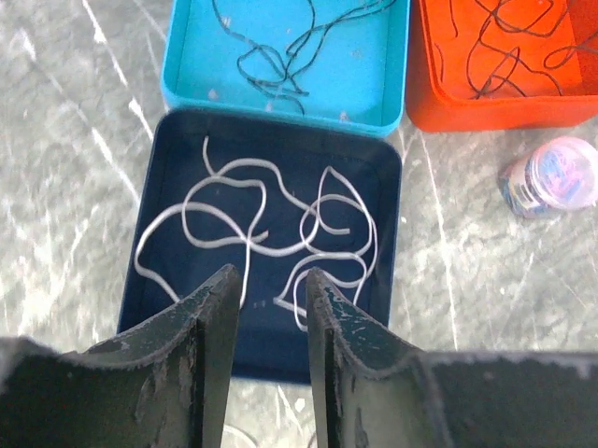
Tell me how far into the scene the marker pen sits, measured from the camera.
This photo doesn't show any marker pen.
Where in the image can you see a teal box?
(361, 64)
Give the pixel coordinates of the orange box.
(502, 107)
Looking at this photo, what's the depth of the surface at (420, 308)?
346 mm.
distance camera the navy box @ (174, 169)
334 mm.
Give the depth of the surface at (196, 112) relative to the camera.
291 mm.
